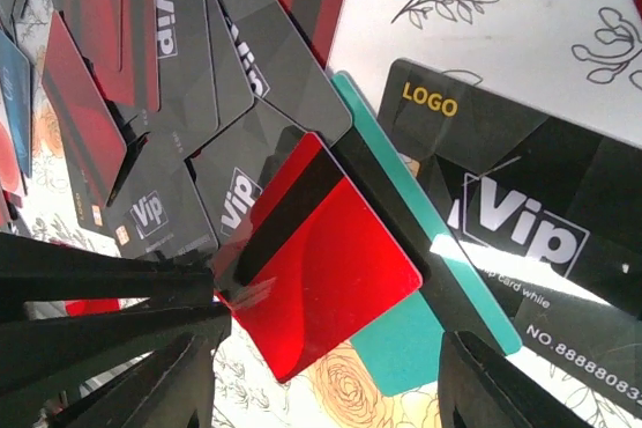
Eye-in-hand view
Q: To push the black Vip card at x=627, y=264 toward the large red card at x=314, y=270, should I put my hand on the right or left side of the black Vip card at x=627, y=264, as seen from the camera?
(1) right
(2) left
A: 1
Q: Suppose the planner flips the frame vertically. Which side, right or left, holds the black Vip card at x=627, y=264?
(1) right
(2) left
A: 1
